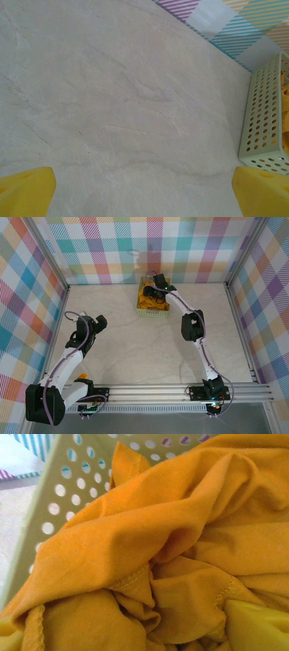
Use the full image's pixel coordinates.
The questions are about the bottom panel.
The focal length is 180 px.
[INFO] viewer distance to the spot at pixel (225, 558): 3.5 in
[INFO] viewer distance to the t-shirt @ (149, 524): 2.8 in
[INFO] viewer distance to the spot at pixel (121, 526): 2.6 in
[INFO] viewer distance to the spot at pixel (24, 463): 10.3 in
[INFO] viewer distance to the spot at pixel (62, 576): 2.4 in
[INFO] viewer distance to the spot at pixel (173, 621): 3.3 in
